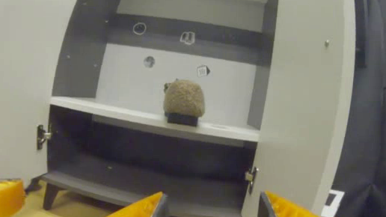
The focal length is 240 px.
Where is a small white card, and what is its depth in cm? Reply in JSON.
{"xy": [330, 203], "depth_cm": 60.3}
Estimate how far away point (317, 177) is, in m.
0.214
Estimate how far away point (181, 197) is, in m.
0.477
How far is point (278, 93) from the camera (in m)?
0.393
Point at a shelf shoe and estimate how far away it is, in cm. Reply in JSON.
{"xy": [183, 98], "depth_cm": 39.9}
